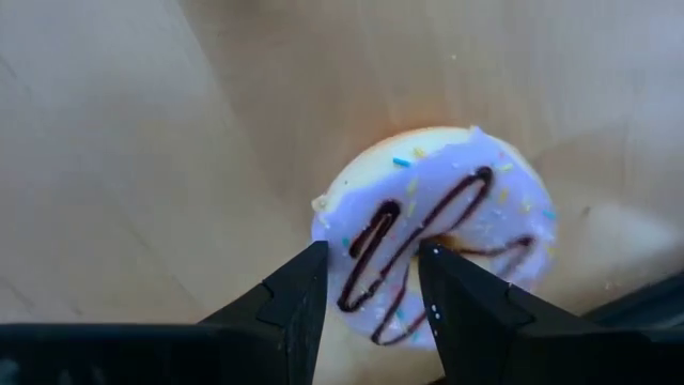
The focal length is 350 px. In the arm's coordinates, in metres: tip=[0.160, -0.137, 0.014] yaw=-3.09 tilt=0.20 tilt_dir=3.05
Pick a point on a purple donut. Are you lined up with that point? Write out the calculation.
Purple donut: at (438, 231)
Where the gripper would land: (376, 255)
Error right in the picture ≈ 0.019 m
Error up in the picture ≈ 0.007 m
Picture right, in the arm's axes = (cos(yaw), sin(yaw)) = (cos(-3.09), sin(-3.09)) = (-0.999, -0.052)
Picture up, in the arm's axes = (-sin(yaw), cos(yaw)) = (0.052, -0.999)
Move = error right × picture right + error up × picture up = 0.019 × (-0.999, -0.052) + 0.007 × (0.052, -0.999) = (-0.019, -0.008) m
Target = tip + move = (0.160, -0.137) + (-0.019, -0.008) = (0.141, -0.145) m
Length of the move = √((-0.019)² + (-0.008)²) = 0.021 m
Lined up (within 0.02 m)? 0.021 ≥ 0.02, so no
